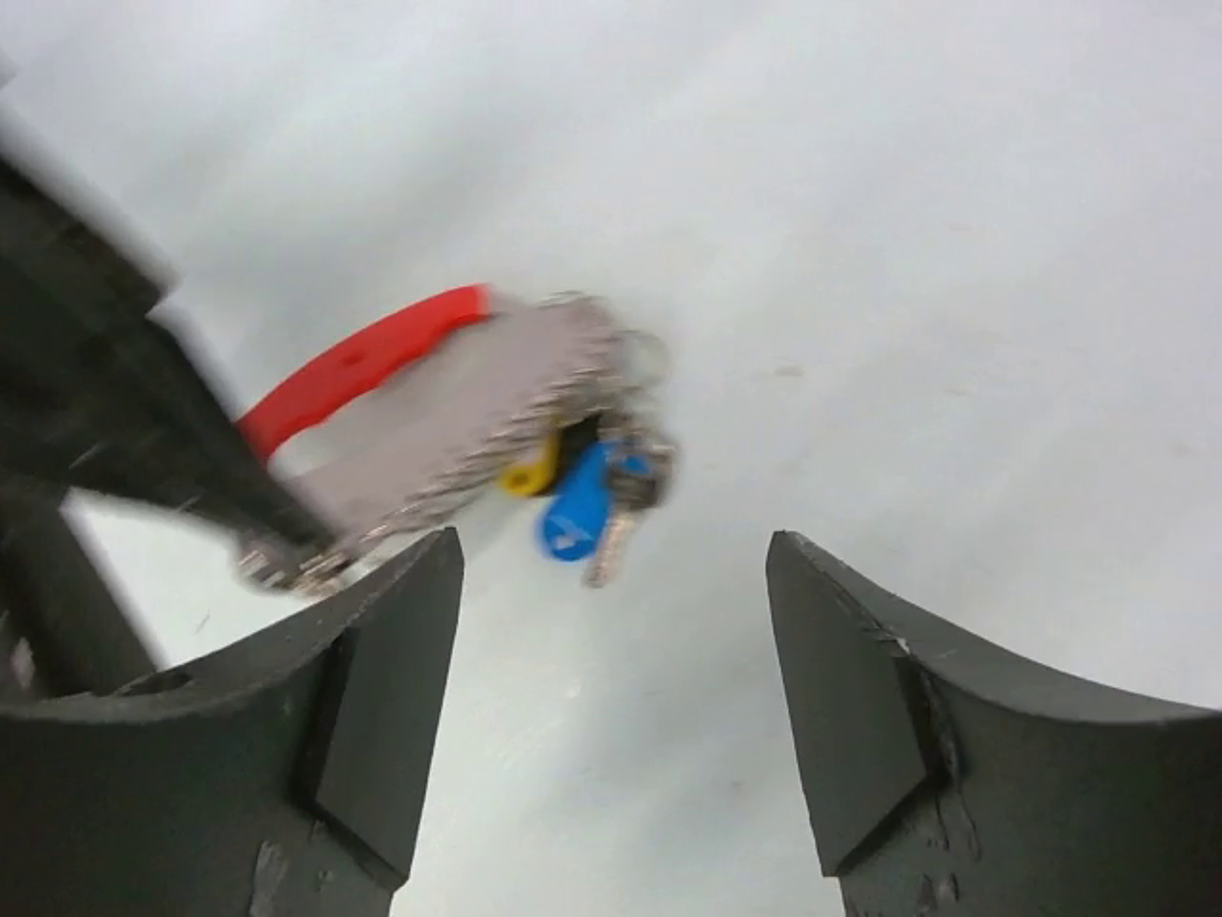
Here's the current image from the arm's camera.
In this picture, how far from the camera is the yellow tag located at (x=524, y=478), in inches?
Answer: about 10.4 in
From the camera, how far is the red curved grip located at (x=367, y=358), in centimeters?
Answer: about 26.7 cm
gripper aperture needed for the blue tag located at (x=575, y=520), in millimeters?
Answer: about 19 mm
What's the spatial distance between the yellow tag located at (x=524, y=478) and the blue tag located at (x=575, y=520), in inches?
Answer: about 1.0 in
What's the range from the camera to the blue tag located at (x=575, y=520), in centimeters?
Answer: about 25.9 cm
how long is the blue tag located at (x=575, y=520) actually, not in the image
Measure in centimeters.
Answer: about 4.3 cm
